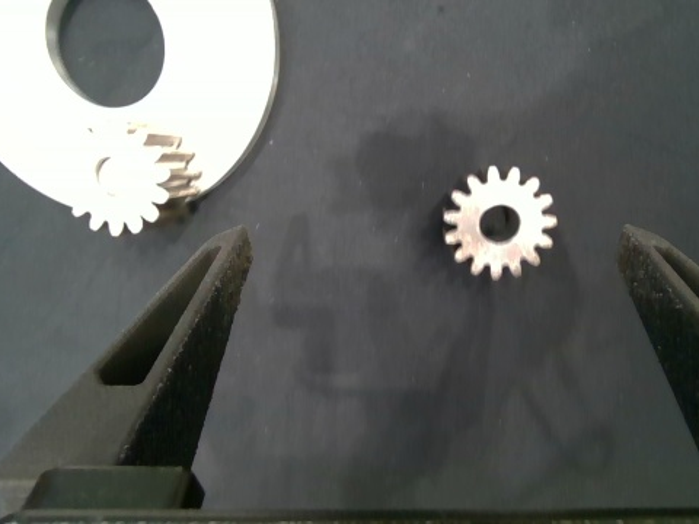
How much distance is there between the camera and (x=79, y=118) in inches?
8.22

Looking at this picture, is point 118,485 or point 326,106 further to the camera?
point 326,106

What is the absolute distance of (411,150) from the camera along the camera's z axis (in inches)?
7.69

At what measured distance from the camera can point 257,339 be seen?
0.732 ft

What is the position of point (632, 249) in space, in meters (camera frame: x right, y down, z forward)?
(0.069, -0.003, 0.110)

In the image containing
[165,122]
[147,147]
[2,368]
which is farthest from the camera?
[2,368]

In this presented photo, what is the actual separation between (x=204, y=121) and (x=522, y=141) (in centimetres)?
13.0

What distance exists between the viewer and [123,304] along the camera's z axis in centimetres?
22.9

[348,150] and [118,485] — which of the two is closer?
[118,485]

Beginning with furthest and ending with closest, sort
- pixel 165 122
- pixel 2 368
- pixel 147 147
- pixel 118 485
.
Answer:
pixel 2 368 → pixel 165 122 → pixel 147 147 → pixel 118 485

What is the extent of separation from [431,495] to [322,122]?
0.18m

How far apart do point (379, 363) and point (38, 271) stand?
16.4 centimetres

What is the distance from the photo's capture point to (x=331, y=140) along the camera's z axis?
199 millimetres

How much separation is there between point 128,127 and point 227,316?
0.11m

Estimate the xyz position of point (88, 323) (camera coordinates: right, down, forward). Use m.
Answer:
(-0.123, 0.029, 0.234)

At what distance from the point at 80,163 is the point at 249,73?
7.2 cm

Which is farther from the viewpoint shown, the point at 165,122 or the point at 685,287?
the point at 165,122

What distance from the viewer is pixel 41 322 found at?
23.7cm

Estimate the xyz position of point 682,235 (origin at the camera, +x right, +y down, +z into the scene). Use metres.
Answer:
(0.139, -0.011, 0.185)

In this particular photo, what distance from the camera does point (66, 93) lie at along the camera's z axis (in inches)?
8.19

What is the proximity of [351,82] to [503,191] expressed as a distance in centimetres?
7.6

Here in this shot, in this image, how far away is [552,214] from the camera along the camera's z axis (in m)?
0.19

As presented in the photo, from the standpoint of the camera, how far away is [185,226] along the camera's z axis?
0.22 metres
